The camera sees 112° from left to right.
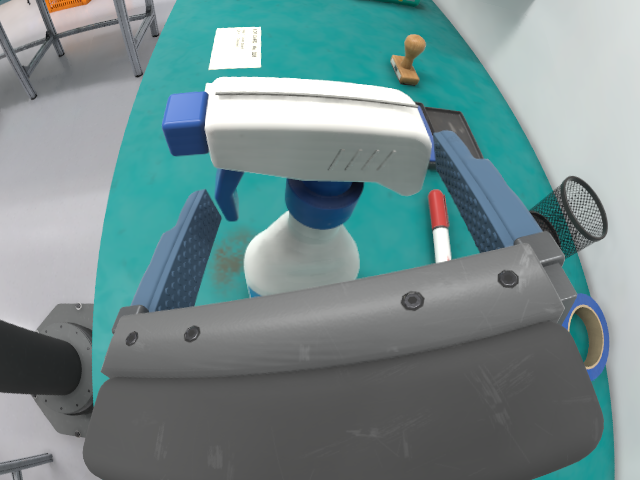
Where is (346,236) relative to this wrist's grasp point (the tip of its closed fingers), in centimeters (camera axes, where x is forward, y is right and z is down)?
(4.2, 1.6, 2.8)

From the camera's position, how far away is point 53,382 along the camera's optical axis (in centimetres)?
58.0

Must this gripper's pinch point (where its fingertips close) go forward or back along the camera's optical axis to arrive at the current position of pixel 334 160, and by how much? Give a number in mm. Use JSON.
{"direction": "back", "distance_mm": 46}

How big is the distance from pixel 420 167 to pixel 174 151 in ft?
0.28

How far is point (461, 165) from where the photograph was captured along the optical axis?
0.11m

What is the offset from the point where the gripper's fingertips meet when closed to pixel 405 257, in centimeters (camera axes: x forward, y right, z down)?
(17.7, 8.9, 4.8)

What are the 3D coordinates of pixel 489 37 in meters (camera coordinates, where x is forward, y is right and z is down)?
(0.506, 0.340, -0.406)

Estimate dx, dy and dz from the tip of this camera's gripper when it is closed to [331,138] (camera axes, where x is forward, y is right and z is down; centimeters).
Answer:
(-5.6, 0.4, -0.1)

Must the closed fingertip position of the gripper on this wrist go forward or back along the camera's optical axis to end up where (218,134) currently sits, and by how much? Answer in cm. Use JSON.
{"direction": "back", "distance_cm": 6.5}

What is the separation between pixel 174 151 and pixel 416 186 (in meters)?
0.09

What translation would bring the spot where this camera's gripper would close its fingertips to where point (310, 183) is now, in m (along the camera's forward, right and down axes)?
(-0.026, -0.003, 0.008)

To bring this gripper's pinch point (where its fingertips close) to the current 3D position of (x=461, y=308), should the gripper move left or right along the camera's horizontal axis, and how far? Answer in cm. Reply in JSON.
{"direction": "right", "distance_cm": 2.8}

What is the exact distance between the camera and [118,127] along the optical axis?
1241mm

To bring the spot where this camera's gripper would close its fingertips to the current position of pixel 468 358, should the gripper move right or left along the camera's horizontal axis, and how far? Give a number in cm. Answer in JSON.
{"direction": "right", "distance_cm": 2.6}

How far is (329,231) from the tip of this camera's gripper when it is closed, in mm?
27

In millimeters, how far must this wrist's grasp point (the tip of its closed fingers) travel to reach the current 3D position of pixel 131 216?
248

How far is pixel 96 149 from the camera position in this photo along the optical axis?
1178mm

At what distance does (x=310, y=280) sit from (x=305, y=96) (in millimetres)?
128

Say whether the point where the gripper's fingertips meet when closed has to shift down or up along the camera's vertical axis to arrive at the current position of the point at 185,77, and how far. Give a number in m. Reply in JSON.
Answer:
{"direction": "up", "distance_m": 0.200}

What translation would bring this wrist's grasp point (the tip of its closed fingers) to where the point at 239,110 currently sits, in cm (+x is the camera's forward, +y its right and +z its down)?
(-6.4, -2.3, -0.7)
